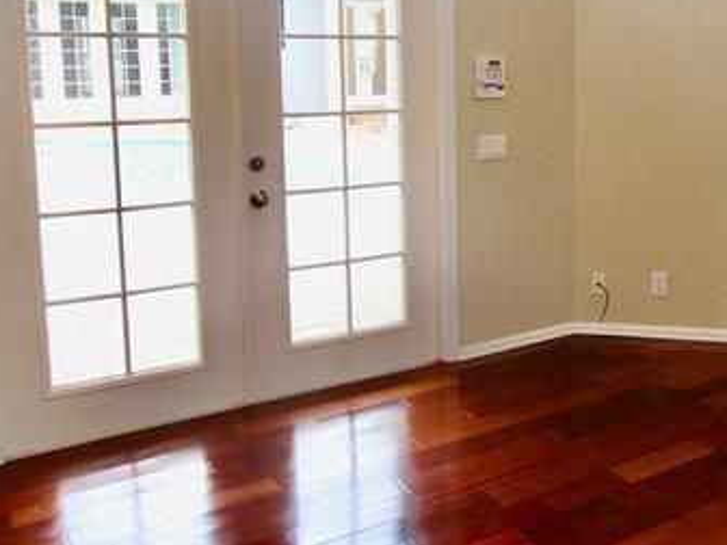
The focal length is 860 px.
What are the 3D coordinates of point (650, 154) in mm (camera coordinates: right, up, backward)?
(1445, 590, -4129)

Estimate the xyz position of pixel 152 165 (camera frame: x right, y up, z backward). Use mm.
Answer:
(-778, 423, -3473)

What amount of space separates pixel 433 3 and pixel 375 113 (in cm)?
57

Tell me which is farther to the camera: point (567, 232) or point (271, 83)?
point (567, 232)

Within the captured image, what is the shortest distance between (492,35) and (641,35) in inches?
30.8

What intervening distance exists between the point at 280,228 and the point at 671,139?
1952mm

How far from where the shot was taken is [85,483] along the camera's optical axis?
3313mm

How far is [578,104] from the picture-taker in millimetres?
4186

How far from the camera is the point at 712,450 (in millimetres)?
3101

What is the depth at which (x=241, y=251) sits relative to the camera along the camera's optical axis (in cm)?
369

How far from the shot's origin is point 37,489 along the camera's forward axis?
3.30m

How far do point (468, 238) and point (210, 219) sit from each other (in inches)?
47.2

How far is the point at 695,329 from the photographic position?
13.9 feet

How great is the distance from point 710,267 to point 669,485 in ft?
5.30

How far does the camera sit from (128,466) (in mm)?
3417

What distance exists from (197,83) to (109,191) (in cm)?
52

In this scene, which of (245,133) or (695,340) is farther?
(695,340)

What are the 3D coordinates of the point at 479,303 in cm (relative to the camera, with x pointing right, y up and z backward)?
(57, -15, -420)

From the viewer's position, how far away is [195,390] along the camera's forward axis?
3.76 meters

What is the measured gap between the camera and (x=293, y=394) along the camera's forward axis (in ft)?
12.9

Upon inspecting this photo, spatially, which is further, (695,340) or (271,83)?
(695,340)
